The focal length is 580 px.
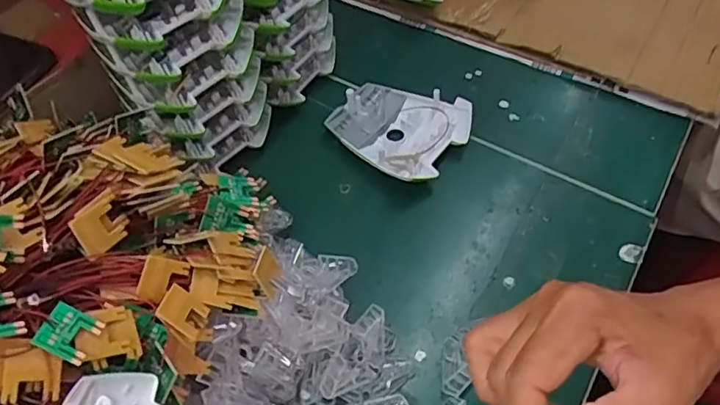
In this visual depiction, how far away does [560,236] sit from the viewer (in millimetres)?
455

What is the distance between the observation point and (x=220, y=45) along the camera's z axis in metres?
0.42

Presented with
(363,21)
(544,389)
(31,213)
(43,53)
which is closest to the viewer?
(544,389)

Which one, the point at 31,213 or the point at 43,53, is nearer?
the point at 31,213

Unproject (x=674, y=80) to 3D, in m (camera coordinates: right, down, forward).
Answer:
(0.290, -0.113, 0.535)

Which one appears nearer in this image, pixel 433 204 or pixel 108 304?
pixel 108 304

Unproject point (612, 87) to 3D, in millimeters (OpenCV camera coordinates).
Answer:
(239, -109, 551)

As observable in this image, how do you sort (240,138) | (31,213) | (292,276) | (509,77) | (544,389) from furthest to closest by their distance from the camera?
(509,77) > (240,138) > (292,276) > (31,213) > (544,389)

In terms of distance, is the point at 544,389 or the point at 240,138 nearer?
the point at 544,389

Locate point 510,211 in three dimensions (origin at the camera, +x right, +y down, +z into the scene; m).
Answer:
(0.121, 0.007, 0.468)

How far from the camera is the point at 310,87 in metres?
0.55

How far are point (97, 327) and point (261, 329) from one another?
0.09 m

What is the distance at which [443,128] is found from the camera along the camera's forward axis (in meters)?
0.50

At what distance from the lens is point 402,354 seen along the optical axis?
0.39m

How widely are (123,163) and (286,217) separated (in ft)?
0.46

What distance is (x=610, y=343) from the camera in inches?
10.14

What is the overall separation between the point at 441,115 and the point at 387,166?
7.4 centimetres

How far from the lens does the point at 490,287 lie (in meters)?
0.42

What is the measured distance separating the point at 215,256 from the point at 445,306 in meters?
0.17

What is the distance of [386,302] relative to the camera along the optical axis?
419 mm

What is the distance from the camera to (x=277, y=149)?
50.1 cm

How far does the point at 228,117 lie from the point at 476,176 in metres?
0.21

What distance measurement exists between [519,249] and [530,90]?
7.06 inches
